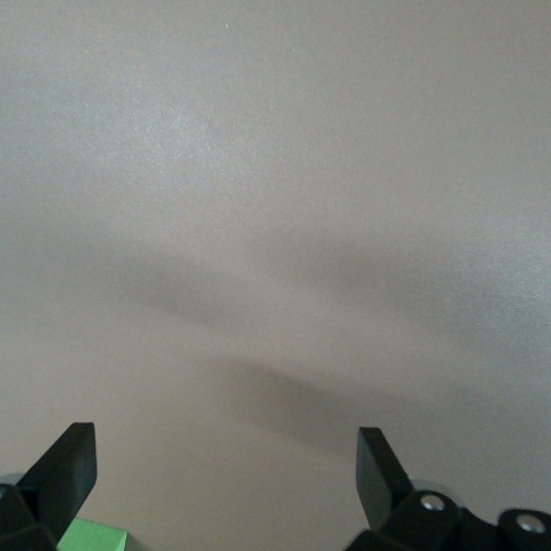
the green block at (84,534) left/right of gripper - left
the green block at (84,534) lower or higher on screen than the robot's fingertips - lower
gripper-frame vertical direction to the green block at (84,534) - down
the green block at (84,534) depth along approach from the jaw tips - 11.6 cm
